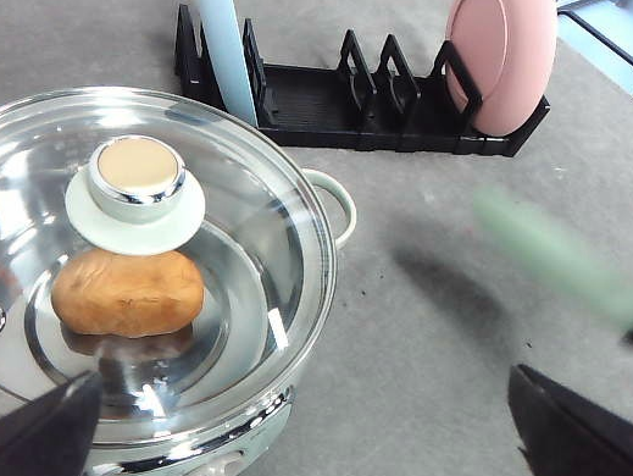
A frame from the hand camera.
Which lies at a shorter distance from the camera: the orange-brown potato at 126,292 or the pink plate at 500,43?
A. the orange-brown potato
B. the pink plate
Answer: A.
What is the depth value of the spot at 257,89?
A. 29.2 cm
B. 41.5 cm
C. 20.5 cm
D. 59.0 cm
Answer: D.
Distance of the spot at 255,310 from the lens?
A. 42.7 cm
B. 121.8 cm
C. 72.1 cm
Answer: A.
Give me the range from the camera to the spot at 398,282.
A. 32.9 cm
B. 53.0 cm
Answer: B.
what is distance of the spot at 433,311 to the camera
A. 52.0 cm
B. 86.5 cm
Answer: A.
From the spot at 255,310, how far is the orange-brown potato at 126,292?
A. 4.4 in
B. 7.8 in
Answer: A.
